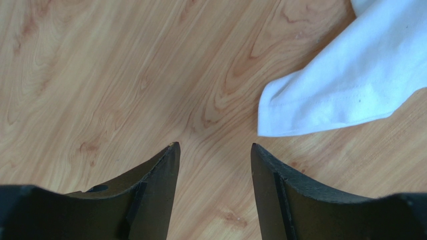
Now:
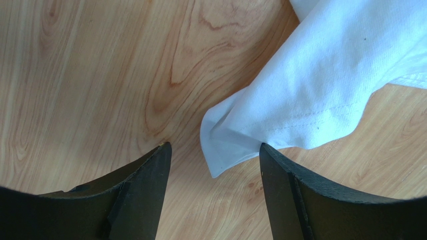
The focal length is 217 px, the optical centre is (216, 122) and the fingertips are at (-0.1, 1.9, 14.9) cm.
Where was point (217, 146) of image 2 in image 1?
[272, 113]
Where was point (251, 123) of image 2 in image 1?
[302, 97]
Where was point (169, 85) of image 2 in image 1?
[249, 58]
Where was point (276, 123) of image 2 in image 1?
[323, 96]
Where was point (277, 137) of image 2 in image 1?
[321, 110]
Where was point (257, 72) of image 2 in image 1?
[313, 57]
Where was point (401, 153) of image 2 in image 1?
out of view
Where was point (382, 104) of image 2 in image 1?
out of view
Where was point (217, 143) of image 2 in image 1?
[272, 111]
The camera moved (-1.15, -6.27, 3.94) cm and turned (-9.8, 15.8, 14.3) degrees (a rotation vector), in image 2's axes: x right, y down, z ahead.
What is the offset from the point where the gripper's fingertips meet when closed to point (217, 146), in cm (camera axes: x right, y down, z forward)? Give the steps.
In image 1: (272, 113)
Lens distortion: small
With the camera's turn undone = (272, 113) rotated by (9.8, -15.8, -14.3) degrees = (203, 70)
Shift in y = 70 - 146 = -76 px
Pixels from centre = 70 - 122 = -52 px
Depth = (focal length * move down - pixels from centre * move ahead) / shift = (217 * (-6.27) - (-52) * 3.94) / (-76) = (-1360.59 - (-204.88)) / (-76) = -1155.71 / (-76) = 15.2 cm
Right of the camera = (x - centre x) * depth / focal length = (217 - 216) * 15.2 / 217 = 0.1 cm
Down from the camera = (y - centre y) * depth / focal length = (146 - 122) * 15.2 / 217 = 1.7 cm
Offset = (right, down, depth) - fingertips = (0.1, 1.7, 15.2) - (-0.1, 1.9, 14.9) = (0.2, -0.2, 0.3) cm
Would the fingertips close on that exact spot? yes
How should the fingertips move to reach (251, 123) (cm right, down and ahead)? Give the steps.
In image 1: (302, 97)
Lens distortion: small
With the camera's turn undone = (302, 97) rotated by (9.8, -15.8, -14.3) degrees = (228, 48)
Shift in y = 48 - 123 = -75 px
Pixels from centre = 48 - 122 = -74 px
Depth = (focal length * move down - pixels from centre * move ahead) / shift = (217 * (-6.27) - (-74) * 3.94) / (-75) = (-1360.59 - (-291.56)) / (-75) = -1069.03 / (-75) = 14.3 cm
Right of the camera = (x - centre x) * depth / focal length = (251 - 216) * 14.3 / 217 = 2.3 cm
Down from the camera = (y - centre y) * depth / focal length = (123 - 122) * 14.3 / 217 = 0.1 cm
Offset = (right, down, depth) - fingertips = (2.3, 0.1, 14.3) - (-0.1, 1.9, 14.9) = (2.4, -1.8, -0.6) cm
Would the fingertips close on that exact spot? maybe
